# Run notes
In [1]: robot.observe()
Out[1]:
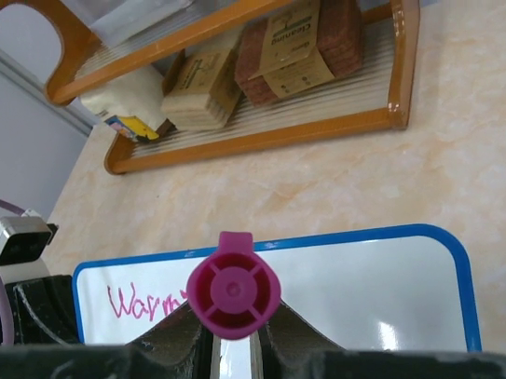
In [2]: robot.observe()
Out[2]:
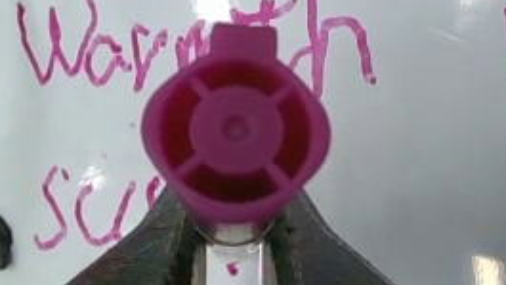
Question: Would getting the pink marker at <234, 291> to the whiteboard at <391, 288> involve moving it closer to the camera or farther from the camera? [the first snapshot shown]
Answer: farther

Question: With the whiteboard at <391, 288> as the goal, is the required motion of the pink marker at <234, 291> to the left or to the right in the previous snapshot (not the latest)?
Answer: right

